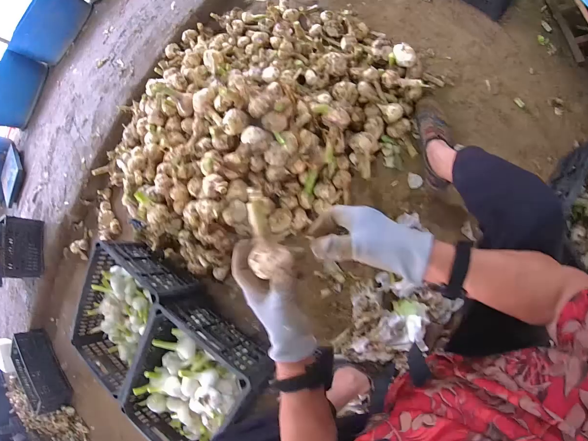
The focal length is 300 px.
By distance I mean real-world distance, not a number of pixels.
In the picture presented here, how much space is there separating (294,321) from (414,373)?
0.237 meters

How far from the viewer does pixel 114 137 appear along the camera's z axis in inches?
36.34

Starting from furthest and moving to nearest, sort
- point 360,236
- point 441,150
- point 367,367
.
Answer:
point 367,367 > point 441,150 > point 360,236

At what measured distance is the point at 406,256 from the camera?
11.43 inches

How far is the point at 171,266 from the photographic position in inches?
34.10

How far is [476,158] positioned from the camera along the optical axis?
424 millimetres

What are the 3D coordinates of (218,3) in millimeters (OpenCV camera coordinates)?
(-258, -805, 865)

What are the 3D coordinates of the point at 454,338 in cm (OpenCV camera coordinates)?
(27.2, 19.4, 41.8)

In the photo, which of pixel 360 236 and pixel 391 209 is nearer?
pixel 360 236

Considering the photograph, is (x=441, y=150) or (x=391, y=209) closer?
(x=441, y=150)

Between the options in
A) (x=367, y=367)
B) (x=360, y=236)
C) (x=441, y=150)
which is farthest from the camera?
(x=367, y=367)

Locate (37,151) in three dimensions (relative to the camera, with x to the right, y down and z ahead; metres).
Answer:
(-1.403, -0.383, 1.166)

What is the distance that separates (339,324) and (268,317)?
0.427 meters

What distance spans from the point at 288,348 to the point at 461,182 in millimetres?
392

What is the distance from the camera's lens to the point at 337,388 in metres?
0.571

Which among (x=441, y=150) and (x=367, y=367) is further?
(x=367, y=367)

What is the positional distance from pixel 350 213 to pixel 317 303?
0.456 m

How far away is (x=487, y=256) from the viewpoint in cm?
26.4

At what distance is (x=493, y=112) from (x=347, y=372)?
0.737 m

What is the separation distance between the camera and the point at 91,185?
3.119ft

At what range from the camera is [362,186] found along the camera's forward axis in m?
0.743

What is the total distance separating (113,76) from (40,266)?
35.73 inches

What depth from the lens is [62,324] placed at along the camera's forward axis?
1.078 meters
